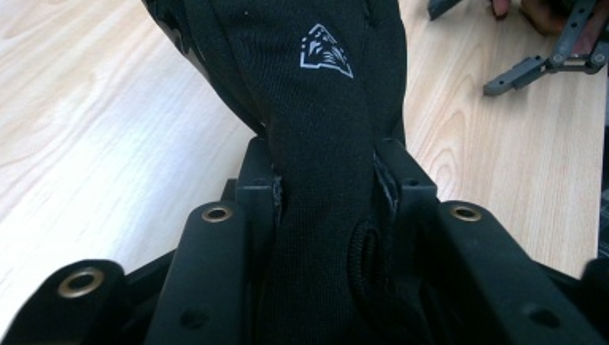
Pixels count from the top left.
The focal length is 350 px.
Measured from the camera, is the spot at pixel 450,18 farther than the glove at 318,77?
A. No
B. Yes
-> B. Yes
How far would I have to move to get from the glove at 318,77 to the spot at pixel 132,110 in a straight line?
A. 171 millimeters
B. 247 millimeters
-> A. 171 millimeters
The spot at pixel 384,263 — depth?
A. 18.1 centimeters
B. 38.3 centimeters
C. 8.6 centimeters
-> C. 8.6 centimeters
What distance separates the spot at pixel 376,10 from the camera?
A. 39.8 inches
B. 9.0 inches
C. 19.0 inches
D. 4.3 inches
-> D. 4.3 inches
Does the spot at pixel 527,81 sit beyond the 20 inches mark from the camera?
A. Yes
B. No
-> B. No
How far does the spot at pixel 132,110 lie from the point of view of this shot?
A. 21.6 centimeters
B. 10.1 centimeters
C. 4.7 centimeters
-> A. 21.6 centimeters
